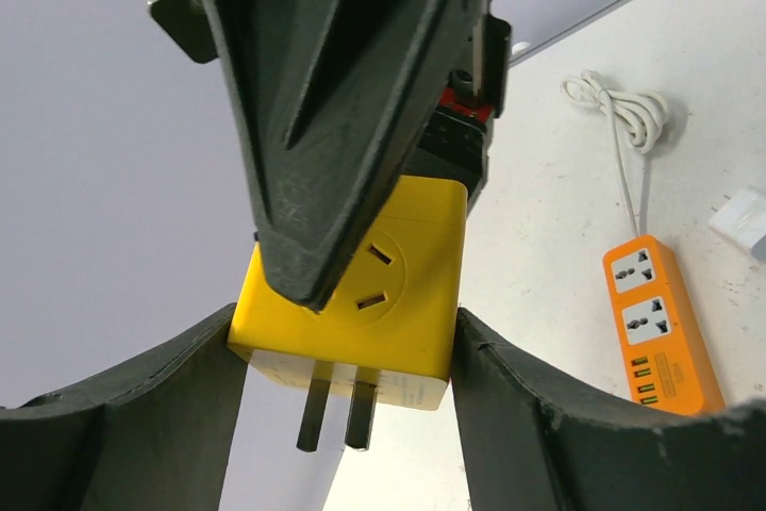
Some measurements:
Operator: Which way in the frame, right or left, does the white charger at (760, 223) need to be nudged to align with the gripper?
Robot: left
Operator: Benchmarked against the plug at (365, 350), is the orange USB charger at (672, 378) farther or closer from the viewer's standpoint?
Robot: farther
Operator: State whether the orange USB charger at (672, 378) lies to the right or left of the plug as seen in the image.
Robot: right
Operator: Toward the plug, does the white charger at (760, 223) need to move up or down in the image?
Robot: down
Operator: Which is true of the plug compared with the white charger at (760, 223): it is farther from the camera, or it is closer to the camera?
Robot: closer
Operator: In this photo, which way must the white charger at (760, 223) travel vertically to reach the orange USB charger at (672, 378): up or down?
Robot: down
